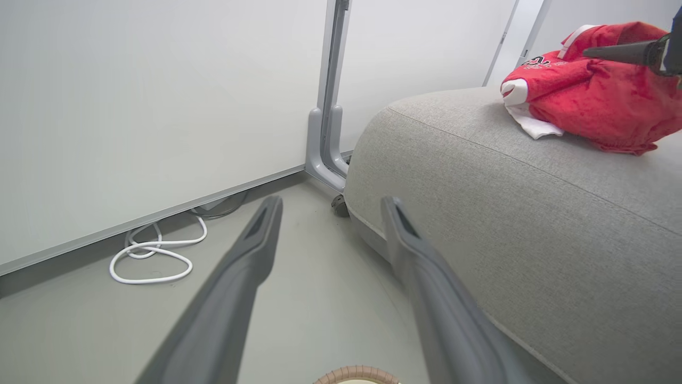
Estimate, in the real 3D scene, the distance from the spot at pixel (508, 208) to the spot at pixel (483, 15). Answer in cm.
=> 108.4
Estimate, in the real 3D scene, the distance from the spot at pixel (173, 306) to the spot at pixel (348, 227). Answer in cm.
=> 39.7
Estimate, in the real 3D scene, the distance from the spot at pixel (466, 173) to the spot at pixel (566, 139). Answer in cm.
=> 13.3
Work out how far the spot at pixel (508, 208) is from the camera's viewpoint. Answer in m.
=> 0.314
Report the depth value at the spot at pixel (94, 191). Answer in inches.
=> 16.6
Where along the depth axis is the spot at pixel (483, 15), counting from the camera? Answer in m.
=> 1.035
